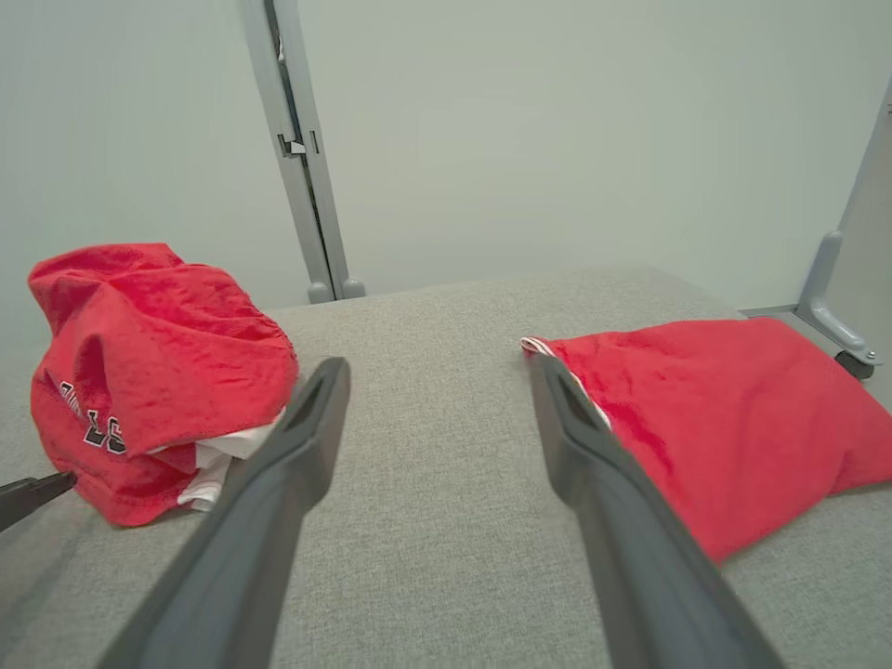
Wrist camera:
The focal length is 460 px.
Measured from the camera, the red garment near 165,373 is 0.267 m away.
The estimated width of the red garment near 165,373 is 0.165 m.
